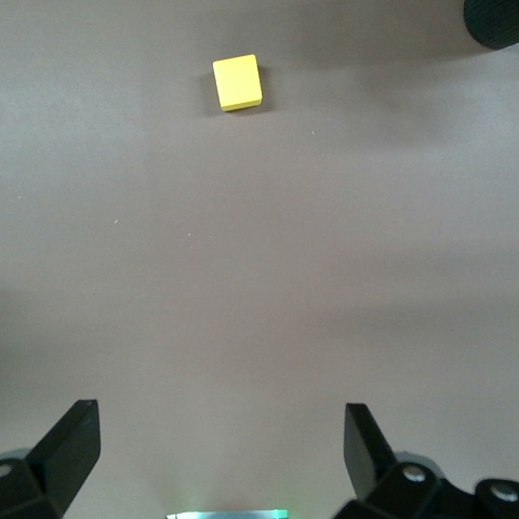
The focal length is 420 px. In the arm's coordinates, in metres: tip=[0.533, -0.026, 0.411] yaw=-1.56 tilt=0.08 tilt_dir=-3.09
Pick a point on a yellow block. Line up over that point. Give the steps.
Yellow block: pixel (237, 78)
Where the gripper would land: (241, 245)
Offset right in the picture ~ 0.000 m
Offset up in the picture ~ 0.203 m
Picture right, in the arm's axes = (cos(yaw), sin(yaw)) = (cos(-1.56), sin(-1.56)) = (0.011, -1.000)
Picture up, in the arm's axes = (-sin(yaw), cos(yaw)) = (1.000, 0.011)
Move = offset right * picture right + offset up * picture up = 0.000 * (0.011, -1.000) + 0.203 * (1.000, 0.011) = (0.203, 0.002) m
Target = tip + move = (0.533, -0.026) + (0.203, 0.002) = (0.736, -0.024) m
Distance to move = sqrt(0.203**2 + 0.002**2) = 0.203 m
Lined up before moving (within 0.02 m)? 0.203 >= 0.02, so no
